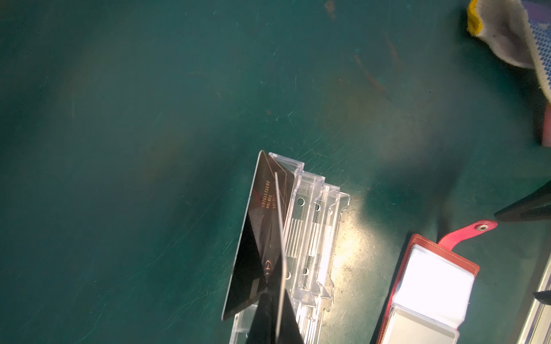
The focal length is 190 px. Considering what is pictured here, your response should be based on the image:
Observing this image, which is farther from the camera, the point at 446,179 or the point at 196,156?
the point at 446,179

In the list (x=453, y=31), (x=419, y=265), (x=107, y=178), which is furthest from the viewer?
(x=453, y=31)

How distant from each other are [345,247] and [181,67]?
0.850 ft

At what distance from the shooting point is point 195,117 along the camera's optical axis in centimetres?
20.2

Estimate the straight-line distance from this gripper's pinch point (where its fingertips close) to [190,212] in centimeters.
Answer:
13.5

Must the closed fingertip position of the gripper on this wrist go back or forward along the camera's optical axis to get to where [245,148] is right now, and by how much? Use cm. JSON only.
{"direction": "forward", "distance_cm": 11.4}

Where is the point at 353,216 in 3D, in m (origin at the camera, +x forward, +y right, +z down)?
(0.226, 0.096, 0.038)

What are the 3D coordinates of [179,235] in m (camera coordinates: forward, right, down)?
(0.196, -0.094, 0.051)

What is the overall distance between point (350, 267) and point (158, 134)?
0.820 feet

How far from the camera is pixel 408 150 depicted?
0.24 meters

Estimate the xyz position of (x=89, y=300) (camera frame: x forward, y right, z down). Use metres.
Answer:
(0.181, -0.174, 0.105)

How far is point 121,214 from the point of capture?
0.19 m

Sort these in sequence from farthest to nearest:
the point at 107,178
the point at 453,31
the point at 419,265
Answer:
1. the point at 453,31
2. the point at 419,265
3. the point at 107,178

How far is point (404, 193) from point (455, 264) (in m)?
0.11

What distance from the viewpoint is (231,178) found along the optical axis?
0.675ft

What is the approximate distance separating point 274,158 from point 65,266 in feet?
0.73

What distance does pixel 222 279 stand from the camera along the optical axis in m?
0.20

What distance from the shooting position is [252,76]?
0.701ft

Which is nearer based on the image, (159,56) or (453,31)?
(159,56)

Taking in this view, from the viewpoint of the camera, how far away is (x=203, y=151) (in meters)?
0.20

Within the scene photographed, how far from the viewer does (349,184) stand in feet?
0.74

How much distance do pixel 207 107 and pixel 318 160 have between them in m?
0.13

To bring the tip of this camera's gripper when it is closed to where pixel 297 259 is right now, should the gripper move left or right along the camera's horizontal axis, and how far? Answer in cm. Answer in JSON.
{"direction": "right", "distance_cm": 2.7}

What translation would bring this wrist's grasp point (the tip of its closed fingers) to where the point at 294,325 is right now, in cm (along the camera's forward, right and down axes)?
(-2.6, 0.8, -0.2)

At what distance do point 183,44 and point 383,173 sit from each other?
265 mm

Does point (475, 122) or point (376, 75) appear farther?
point (475, 122)

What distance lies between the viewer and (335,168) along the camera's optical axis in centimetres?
22.5
